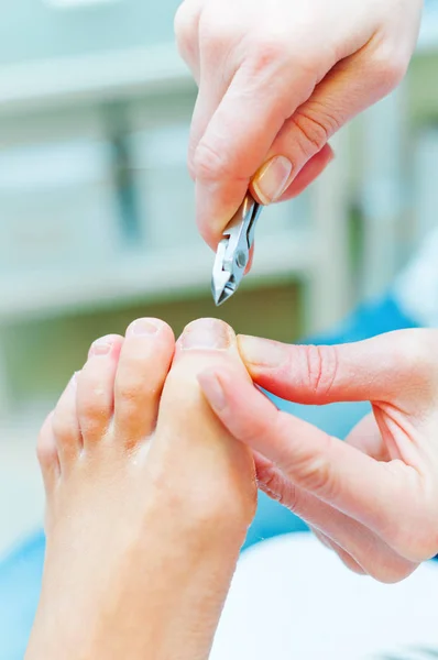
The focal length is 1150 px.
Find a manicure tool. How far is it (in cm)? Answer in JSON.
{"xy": [234, 251], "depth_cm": 36.0}
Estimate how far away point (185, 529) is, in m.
0.354
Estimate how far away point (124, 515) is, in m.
0.367
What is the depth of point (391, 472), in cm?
34.6
